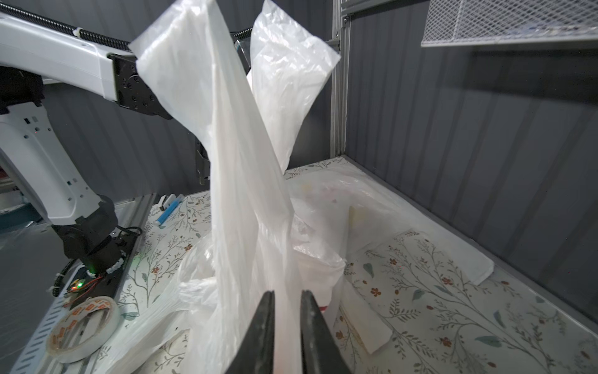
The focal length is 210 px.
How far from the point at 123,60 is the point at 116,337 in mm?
406

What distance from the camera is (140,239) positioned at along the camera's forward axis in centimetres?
54.9

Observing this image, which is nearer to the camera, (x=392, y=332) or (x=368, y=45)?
(x=392, y=332)

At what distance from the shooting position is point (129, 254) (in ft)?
1.655

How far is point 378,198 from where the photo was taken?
1.828 ft

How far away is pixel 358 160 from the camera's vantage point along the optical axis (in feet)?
2.737

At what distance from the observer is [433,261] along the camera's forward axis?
1.353 ft

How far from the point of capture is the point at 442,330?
1.037 ft

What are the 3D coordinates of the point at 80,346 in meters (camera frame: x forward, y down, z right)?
(0.326, 0.236, -0.325)

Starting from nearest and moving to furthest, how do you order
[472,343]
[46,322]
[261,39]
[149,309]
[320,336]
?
1. [320,336]
2. [261,39]
3. [472,343]
4. [149,309]
5. [46,322]

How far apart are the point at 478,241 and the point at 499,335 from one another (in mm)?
209

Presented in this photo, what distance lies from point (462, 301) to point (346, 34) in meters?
0.762

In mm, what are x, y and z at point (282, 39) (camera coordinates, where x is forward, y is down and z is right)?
(125, -80, -4)

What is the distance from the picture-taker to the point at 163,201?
656 mm

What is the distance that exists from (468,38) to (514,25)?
47 mm

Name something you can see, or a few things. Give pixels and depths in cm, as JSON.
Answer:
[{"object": "tape roll", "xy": [80, 329], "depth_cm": 37.5}]

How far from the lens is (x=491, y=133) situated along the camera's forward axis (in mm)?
395

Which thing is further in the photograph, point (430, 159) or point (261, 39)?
point (430, 159)
